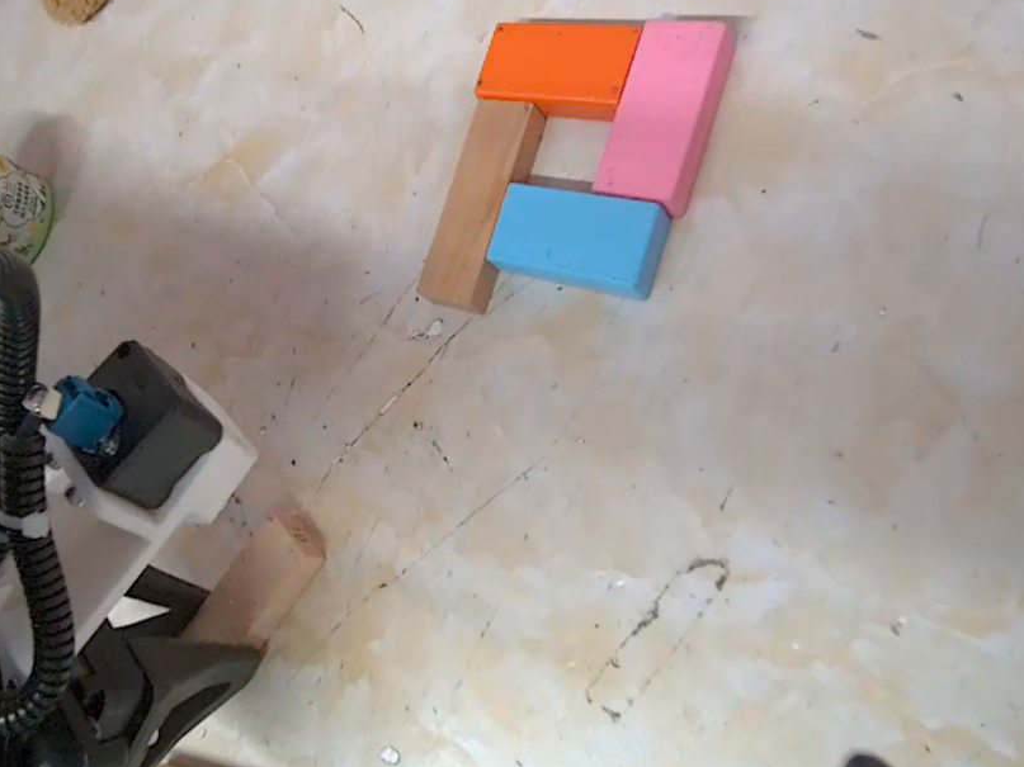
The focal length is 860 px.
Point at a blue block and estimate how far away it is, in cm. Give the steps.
Pixel: (589, 241)
Opposite edges: (499, 220), (660, 254)
Apparent size = sqrt((660 - 499)^2 + (254 - 220)^2) = 165 px
True size ≈ 5.9 cm
Depth = focal length * true size / apparent size = 860 * 5.9 / 165 = 30.8 cm
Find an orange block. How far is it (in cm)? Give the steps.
Pixel: (555, 66)
Opposite edges: (551, 114), (563, 22)
Apparent size = sqrt((563 - 551)^2 + (114 - 22)^2) = 93 px
True size ≈ 3.3 cm
Depth = focal length * true size / apparent size = 860 * 3.3 / 93 = 30.5 cm
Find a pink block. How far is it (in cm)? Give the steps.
Pixel: (682, 51)
Opposite edges: (638, 199), (695, 22)
Apparent size = sqrt((695 - 638)^2 + (199 - 22)^2) = 186 px
True size ≈ 6.0 cm
Depth = focal length * true size / apparent size = 860 * 6.0 / 186 = 27.7 cm
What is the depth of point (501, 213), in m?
0.310
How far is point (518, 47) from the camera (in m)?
0.326
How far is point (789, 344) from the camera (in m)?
0.259
